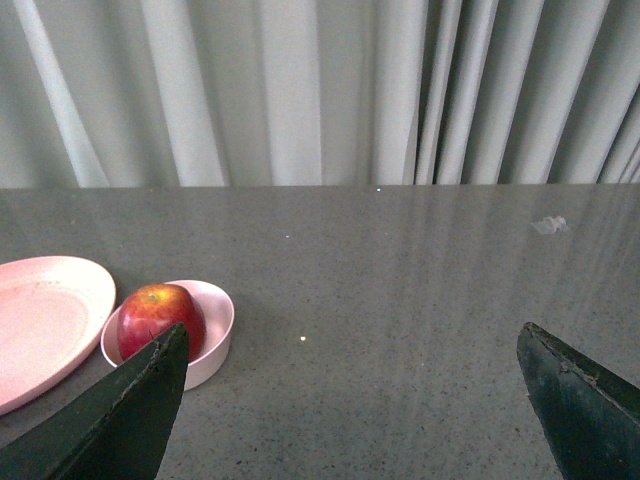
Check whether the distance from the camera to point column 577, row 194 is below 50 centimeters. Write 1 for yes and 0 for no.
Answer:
0
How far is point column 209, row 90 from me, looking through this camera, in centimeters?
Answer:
Its depth is about 65.2 centimeters.
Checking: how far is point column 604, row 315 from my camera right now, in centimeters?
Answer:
Roughly 43.8 centimeters.
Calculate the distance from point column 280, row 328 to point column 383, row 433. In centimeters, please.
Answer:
The distance is about 15.3 centimeters.
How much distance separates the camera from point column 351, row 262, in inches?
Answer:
It's 20.8 inches away.
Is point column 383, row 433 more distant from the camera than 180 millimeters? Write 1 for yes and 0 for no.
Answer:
1
